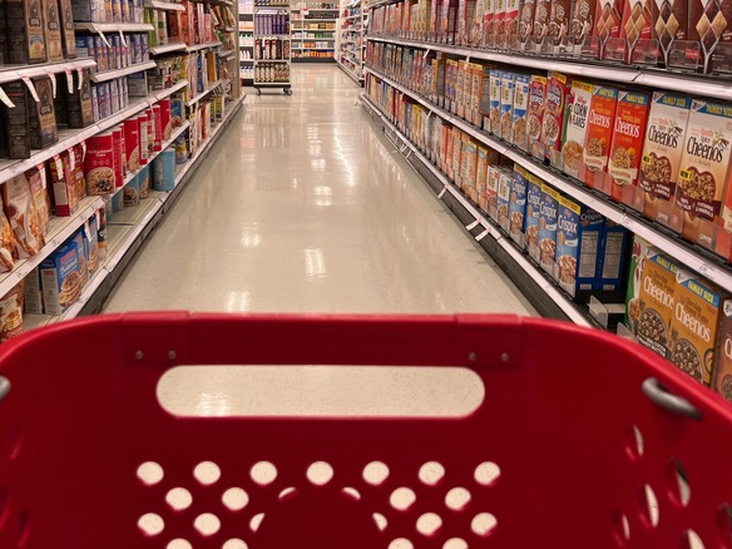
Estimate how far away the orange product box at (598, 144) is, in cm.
298.4
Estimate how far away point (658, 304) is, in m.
2.572
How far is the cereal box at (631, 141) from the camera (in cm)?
276.0
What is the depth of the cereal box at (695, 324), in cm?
232.2
